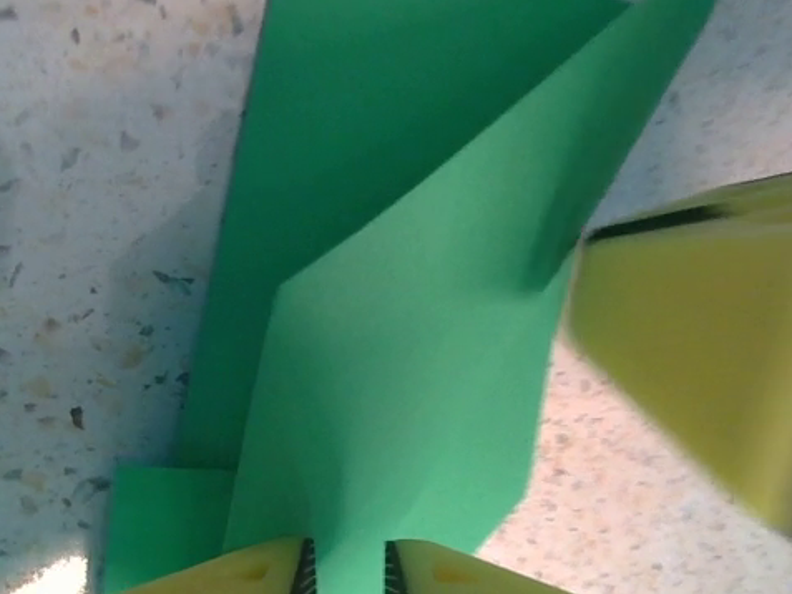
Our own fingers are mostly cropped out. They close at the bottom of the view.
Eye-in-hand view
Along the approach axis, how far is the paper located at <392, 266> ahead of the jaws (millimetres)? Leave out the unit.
16
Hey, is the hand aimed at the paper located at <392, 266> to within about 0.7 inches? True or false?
False.
